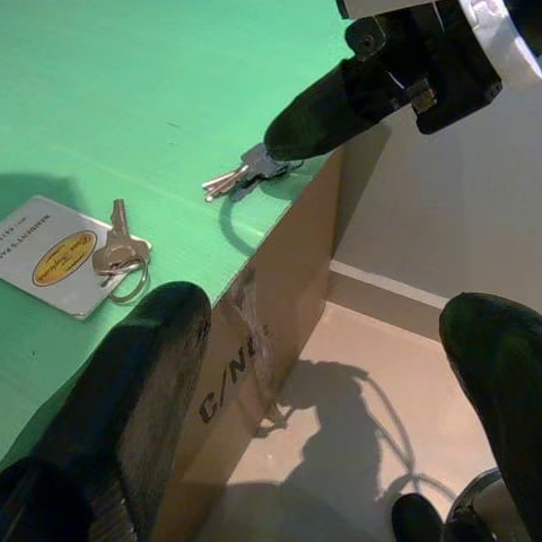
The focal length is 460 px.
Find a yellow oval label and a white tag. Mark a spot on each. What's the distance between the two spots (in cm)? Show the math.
Yellow oval label: pixel (68, 256), depth ≈ 22.4 cm
White tag: pixel (40, 248), depth ≈ 22.6 cm
Gap across the image ≈ 1.6 cm
Depth gap = 22.6 - 22.4 = 0.2 cm
Straight-line distance = sqrt(gap across the image^2 + depth gap^2) = sqrt(1.6^2 + 0.2^2) = 1.6 cm
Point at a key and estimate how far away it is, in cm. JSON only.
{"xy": [115, 259], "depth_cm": 22.3}
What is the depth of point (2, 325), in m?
0.202
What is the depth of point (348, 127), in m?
0.193
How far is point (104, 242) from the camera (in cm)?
23.0
